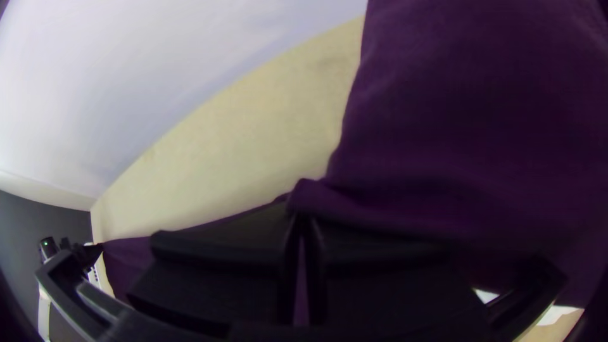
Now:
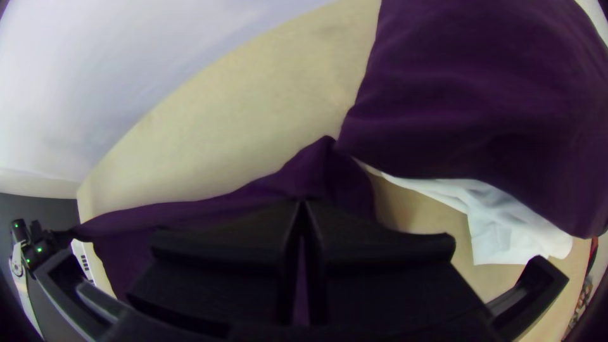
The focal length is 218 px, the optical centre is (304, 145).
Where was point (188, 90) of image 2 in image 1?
[187, 127]
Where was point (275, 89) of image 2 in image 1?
[267, 133]
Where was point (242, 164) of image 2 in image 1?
[234, 211]
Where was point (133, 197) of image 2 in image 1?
[139, 226]
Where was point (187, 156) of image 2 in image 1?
[185, 195]
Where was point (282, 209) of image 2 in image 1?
on the gripper
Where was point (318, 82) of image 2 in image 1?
[312, 126]
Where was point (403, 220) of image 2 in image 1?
hidden
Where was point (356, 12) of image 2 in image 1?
[357, 39]
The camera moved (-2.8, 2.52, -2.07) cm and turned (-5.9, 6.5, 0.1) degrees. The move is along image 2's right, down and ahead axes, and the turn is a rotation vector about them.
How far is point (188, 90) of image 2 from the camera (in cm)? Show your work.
In image 1: (187, 127)
Lens distortion: too large to triangulate
Estimated depth ≈ 26.0 cm
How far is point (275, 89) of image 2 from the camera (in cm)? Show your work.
In image 1: (267, 133)
Lens distortion: small
Corrected for the turn = (267, 133) rotated by (5.9, -6.5, -0.1) degrees = (240, 110)
Shift in x = 240 - 275 = -35 px
Pixels from centre = 240 - 304 = -64 px
Depth = (focal length · move right - pixels from centre · move ahead) / shift = (218 · (-2.8) - (-64) · (-2.07)) / (-35) = (-610.4 - 132.48) / (-35) = -742.88 / (-35) = 21.2 cm
